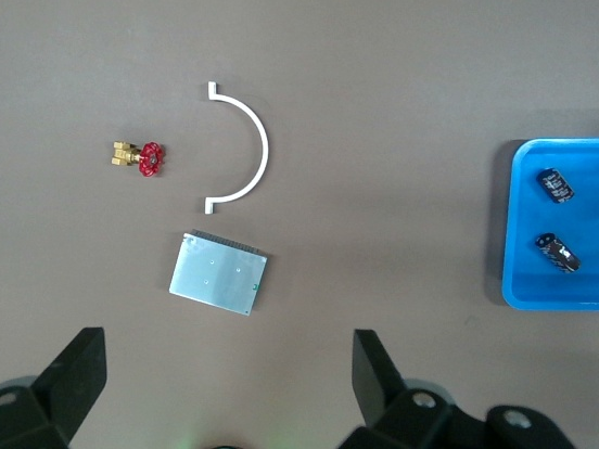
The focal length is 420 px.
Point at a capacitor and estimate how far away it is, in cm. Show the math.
Position in the image: (553, 248)
Edge pixels: (540, 235), (575, 270)
Size in the image = sqrt((575 - 540)**2 + (270 - 235)**2) = 49 px
Real size ~ 7.2 cm
Depth = focal length * real size / size in the image = 420 * 7.2 / 49 = 61.7 cm
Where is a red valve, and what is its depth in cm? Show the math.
Position in the image: (151, 155)
Edge pixels: (151, 142), (151, 176)
Size in the image = 176 - 142 = 34 px
Real size ~ 5.0 cm
Depth = focal length * real size / size in the image = 420 * 5.0 / 34 = 61.8 cm
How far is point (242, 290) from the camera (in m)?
0.644
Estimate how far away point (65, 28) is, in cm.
63.1
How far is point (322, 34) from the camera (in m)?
0.622
